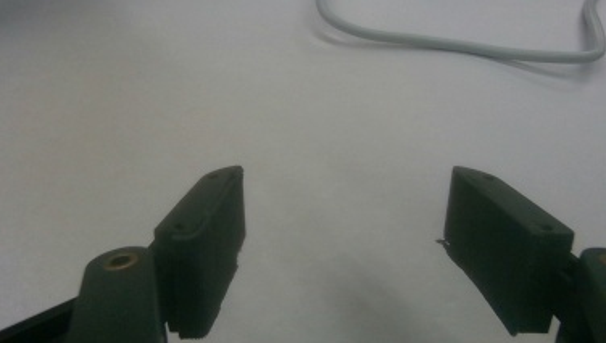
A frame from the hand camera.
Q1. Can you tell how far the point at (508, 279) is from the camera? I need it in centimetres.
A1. 7.5

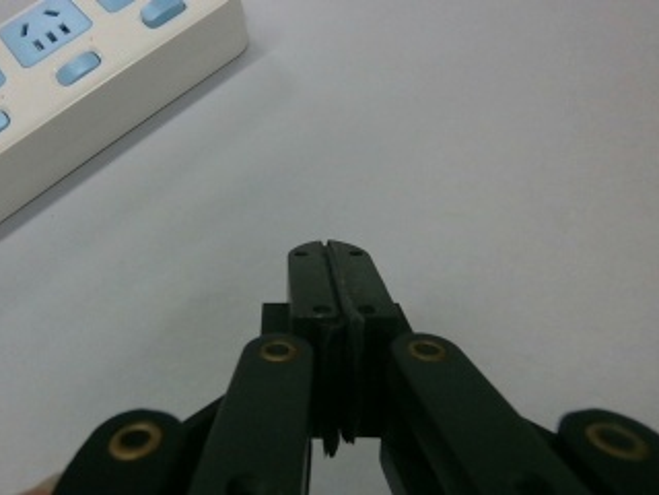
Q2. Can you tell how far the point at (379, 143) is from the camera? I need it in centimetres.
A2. 17.9

